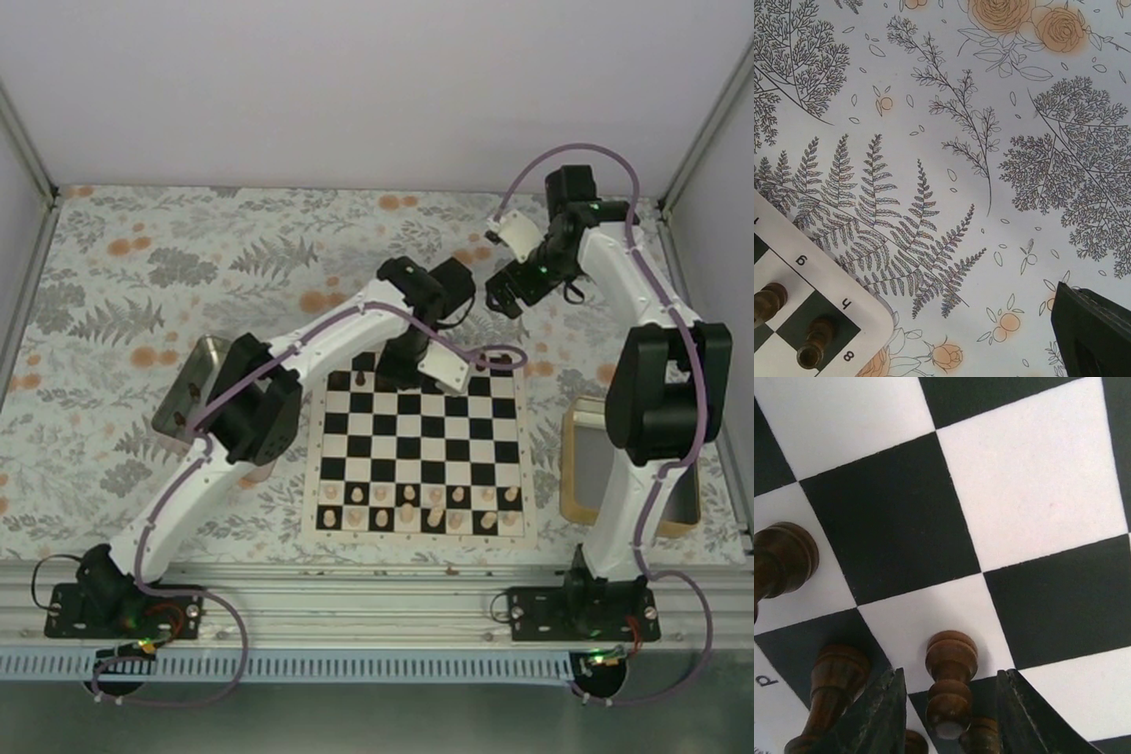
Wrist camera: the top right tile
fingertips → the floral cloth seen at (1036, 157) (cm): 15
